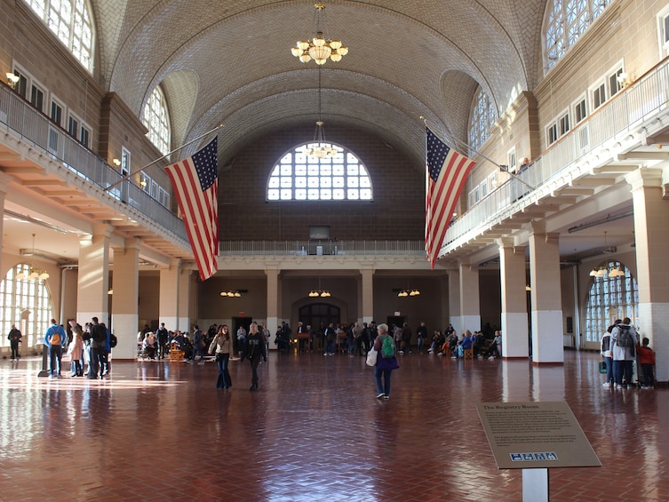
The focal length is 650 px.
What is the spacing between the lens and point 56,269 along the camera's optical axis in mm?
32471

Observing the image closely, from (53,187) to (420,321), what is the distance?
28.6 meters

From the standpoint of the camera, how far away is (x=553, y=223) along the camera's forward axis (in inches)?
772

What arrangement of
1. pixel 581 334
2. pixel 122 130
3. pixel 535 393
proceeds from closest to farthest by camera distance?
pixel 535 393
pixel 122 130
pixel 581 334

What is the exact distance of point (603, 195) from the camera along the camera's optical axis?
1614 centimetres

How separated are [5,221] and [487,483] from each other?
1911 centimetres

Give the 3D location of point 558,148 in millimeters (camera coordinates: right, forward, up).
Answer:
(5470, 15980, 2498)

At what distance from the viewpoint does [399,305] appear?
40.8 m

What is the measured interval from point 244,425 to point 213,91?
23.7m

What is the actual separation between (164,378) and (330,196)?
24961 millimetres

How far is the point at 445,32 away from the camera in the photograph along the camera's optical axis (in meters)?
24.3

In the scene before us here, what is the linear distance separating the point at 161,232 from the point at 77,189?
8.21 meters

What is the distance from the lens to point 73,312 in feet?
116

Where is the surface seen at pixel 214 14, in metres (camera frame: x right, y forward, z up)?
(-4.43, 23.86, 8.73)

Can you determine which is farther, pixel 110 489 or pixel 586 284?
pixel 586 284

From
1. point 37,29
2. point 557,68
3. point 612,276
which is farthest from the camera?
point 612,276

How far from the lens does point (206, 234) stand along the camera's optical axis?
17.5m

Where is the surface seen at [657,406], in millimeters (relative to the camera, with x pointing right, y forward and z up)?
(5216, 10613, -2516)

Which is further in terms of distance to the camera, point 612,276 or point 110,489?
point 612,276

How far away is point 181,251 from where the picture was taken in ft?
93.1

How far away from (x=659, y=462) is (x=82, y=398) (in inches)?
375

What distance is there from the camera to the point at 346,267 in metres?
33.6

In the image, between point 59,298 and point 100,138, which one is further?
point 59,298
